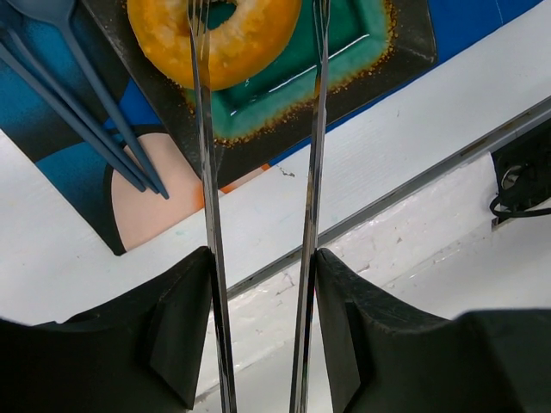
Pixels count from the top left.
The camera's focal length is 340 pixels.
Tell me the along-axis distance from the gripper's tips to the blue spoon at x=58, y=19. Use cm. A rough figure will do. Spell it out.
fourteen centimetres

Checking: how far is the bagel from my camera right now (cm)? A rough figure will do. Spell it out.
eighteen centimetres

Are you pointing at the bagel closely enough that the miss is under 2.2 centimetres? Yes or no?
no

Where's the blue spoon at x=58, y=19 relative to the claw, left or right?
left

